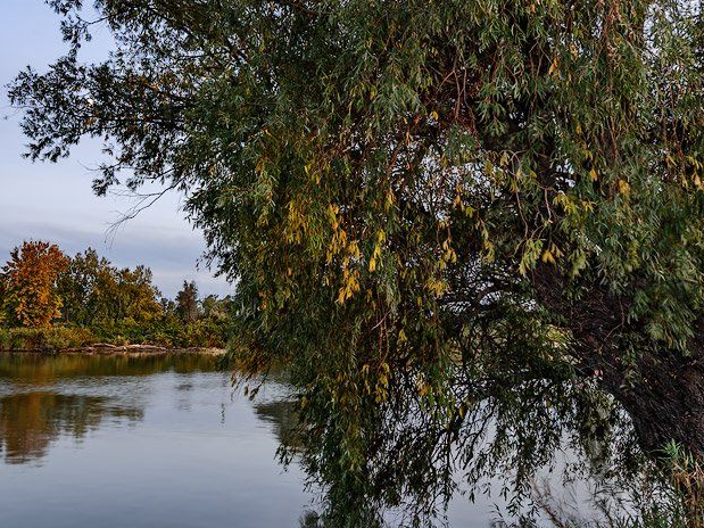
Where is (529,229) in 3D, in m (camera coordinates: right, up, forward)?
(1.50, 0.32, 6.06)

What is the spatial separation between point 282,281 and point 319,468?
125 inches

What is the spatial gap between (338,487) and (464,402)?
1.70 metres

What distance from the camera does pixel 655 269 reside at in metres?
5.50

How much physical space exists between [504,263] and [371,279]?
5.87ft

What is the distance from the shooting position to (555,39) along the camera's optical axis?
5.36 metres

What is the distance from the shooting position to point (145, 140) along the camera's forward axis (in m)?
9.87

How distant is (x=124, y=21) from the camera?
9354mm

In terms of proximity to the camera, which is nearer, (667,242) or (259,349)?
(667,242)

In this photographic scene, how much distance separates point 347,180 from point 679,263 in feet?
8.64

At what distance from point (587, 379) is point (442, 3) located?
16.4 feet

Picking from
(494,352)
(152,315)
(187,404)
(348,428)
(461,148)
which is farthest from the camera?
(152,315)

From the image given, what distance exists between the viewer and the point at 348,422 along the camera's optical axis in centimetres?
688

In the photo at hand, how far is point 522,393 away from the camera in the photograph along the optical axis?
861 cm

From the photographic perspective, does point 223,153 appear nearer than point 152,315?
Yes

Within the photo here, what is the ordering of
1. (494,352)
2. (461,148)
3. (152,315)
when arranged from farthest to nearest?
(152,315) → (494,352) → (461,148)

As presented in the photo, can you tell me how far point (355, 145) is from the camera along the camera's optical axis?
19.3 feet

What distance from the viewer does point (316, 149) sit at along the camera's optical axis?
217 inches

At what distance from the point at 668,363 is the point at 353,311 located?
9.74ft

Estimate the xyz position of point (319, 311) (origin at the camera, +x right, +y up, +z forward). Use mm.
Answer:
(-329, -420, 6240)

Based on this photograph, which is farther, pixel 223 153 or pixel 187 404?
pixel 187 404

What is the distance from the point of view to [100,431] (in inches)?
636

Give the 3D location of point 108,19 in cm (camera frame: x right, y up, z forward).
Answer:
(-365, 366, 949)
